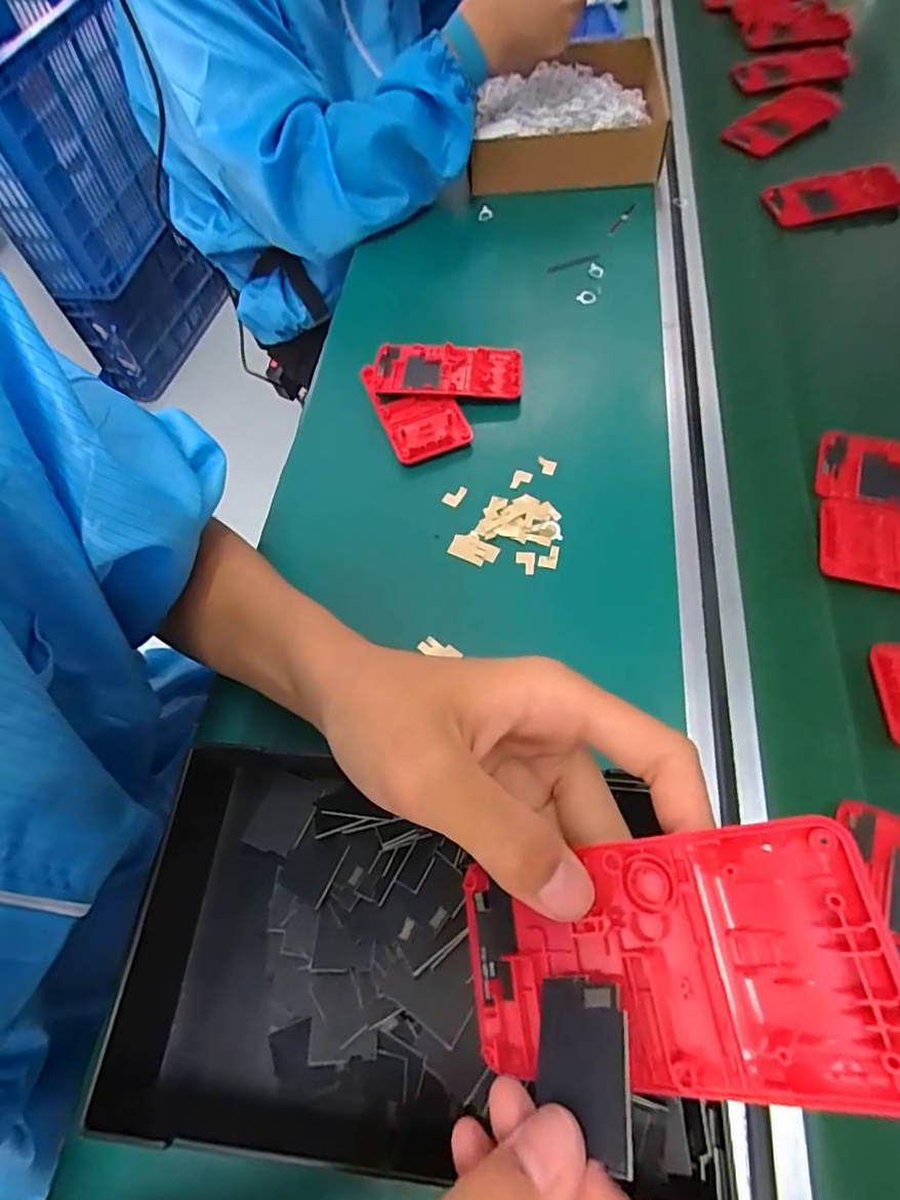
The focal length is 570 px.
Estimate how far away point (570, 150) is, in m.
0.60
